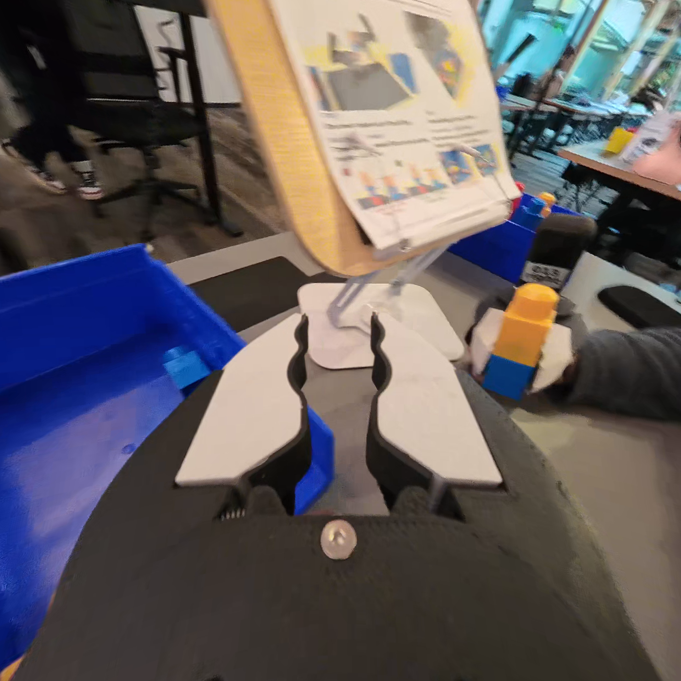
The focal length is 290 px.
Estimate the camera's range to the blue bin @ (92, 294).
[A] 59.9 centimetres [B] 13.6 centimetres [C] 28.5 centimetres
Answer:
C
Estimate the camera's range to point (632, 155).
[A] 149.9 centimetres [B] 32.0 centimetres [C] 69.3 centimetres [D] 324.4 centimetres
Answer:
A
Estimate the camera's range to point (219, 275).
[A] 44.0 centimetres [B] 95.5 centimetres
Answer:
A
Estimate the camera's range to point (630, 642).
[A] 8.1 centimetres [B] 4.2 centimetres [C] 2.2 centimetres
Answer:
B
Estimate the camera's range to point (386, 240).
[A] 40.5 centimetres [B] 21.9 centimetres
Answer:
B
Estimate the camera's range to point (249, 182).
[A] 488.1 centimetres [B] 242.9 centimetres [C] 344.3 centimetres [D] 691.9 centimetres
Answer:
B
